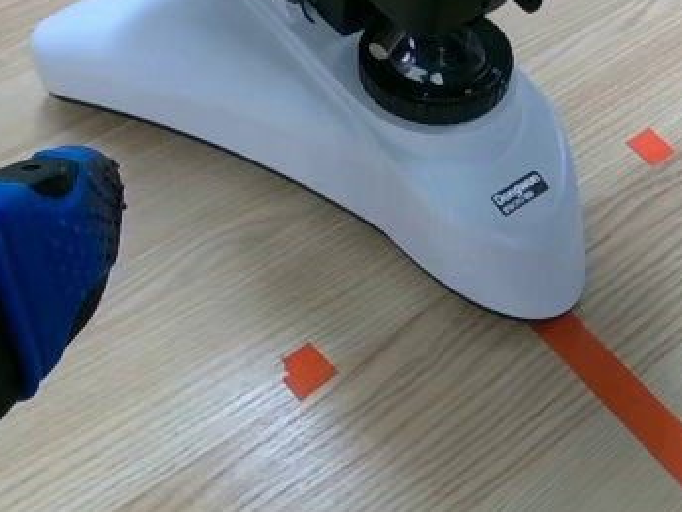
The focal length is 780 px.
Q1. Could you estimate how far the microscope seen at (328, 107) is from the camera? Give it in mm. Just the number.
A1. 330

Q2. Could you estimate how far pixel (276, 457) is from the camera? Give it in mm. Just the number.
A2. 312

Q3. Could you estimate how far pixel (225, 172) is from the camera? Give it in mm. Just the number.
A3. 390

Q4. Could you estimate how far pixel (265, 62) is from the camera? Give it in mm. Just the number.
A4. 346

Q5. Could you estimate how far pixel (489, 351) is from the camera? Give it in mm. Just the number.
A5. 335

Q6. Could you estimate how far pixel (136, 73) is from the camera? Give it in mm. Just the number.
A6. 368

